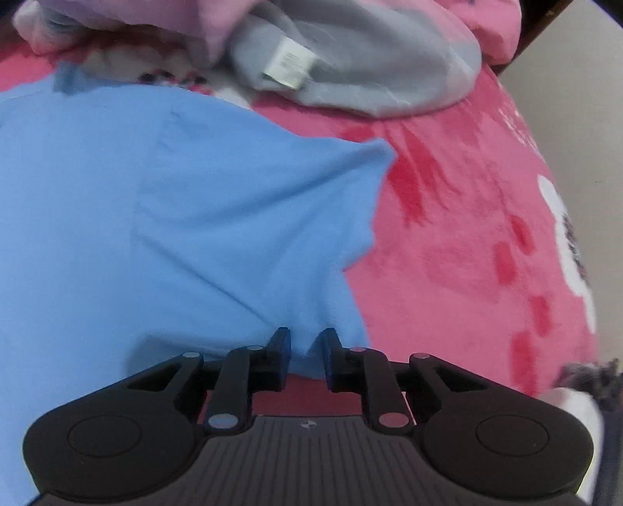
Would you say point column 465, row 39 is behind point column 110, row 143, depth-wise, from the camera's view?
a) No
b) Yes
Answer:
b) Yes
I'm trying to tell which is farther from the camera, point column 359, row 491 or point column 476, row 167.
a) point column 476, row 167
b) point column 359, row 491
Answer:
a) point column 476, row 167
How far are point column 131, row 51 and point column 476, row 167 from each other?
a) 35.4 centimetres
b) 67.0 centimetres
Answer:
a) 35.4 centimetres
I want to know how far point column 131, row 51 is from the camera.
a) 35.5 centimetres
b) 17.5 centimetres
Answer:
b) 17.5 centimetres
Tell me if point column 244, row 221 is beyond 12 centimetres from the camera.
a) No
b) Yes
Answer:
b) Yes
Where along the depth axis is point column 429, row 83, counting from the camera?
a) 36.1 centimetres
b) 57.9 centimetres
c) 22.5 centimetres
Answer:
c) 22.5 centimetres
